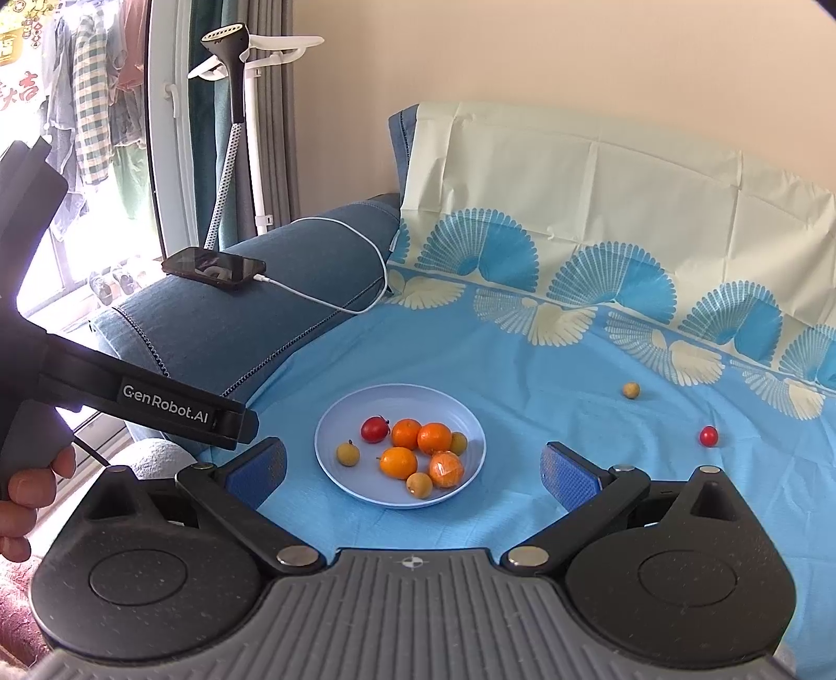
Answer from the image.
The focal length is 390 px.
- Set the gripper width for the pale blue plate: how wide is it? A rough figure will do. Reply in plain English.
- The pale blue plate: about 19 cm.
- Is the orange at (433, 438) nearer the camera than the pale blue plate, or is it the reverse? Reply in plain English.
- The orange is closer to the camera.
